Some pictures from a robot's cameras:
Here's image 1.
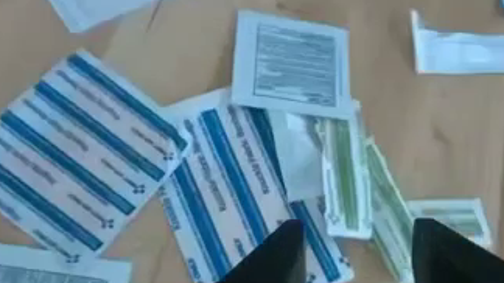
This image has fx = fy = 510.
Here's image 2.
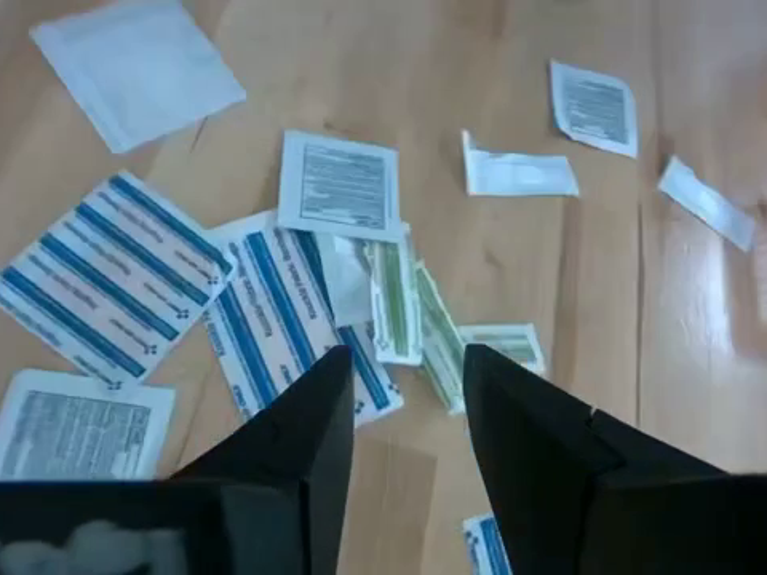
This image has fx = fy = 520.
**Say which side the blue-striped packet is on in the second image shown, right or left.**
left

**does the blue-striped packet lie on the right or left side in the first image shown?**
left

